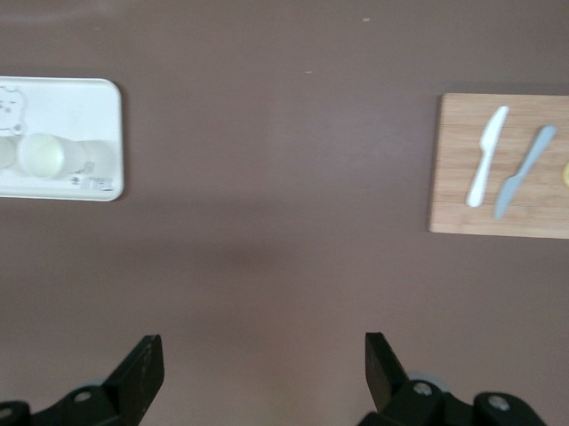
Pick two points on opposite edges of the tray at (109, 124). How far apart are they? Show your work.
True size: about 22.3 cm
Edges: (61, 78), (61, 199)
Apparent size = 199 - 78 = 121 px
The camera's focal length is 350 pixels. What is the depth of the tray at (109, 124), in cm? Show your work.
Distance = focal length * true size / apparent size = 350 * 22.3 / 121 = 64.5 cm
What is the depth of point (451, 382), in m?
0.651
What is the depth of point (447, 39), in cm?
56.8
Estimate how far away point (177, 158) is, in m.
0.630
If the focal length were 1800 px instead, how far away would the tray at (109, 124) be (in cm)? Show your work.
Distance = focal length * true size / apparent size = 1800 * 22.3 / 121 = 331.7 cm
